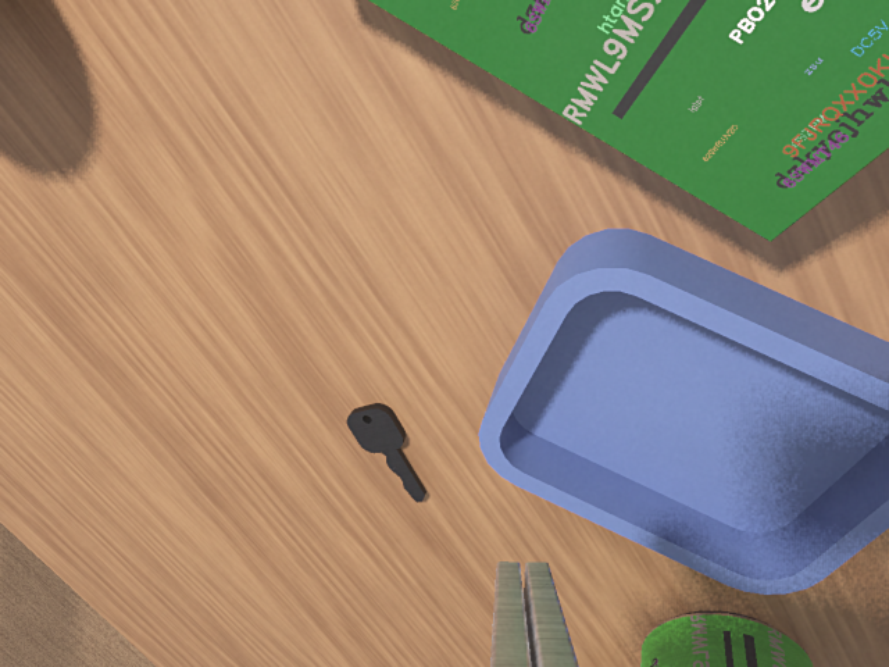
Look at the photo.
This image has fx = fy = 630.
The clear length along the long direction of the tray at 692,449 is 10cm.
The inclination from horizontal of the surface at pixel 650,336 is 0 degrees.
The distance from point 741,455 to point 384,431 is 13cm.
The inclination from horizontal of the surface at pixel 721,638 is 90 degrees.
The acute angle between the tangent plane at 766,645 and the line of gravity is 0 degrees.
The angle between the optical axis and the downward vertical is 36 degrees.
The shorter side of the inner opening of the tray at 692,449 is 7cm.
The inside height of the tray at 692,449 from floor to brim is 2cm.
